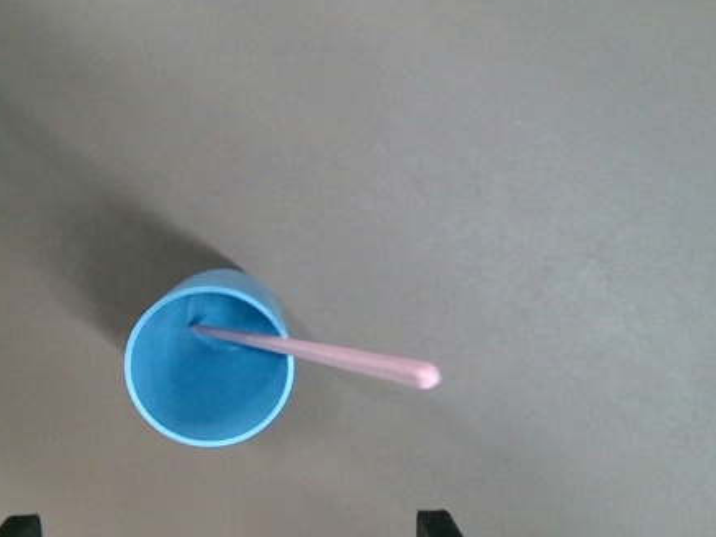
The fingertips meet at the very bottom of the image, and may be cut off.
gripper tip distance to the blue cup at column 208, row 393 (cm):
18
